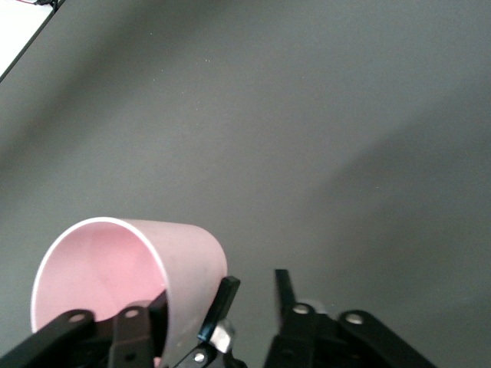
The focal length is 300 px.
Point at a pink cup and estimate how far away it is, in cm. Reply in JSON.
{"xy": [108, 264], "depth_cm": 17.8}
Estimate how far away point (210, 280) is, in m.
0.156
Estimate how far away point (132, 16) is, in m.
0.507
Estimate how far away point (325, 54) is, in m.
0.460
